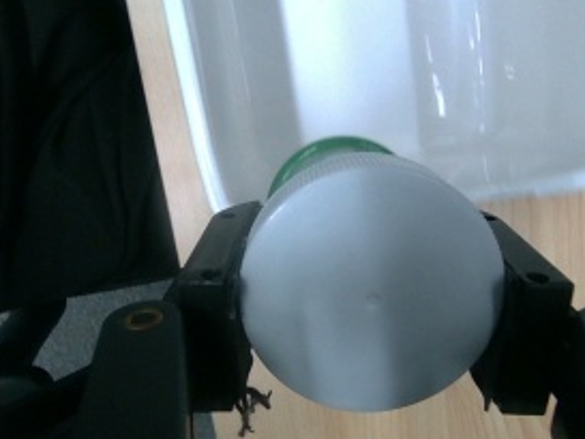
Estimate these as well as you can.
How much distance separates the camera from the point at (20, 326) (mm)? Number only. 518
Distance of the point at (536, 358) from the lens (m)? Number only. 0.079
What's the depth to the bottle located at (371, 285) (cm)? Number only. 8.0
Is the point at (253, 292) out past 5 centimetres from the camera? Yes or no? Yes.
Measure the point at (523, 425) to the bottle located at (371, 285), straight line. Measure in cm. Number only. 34.2
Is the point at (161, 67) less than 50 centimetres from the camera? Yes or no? Yes.
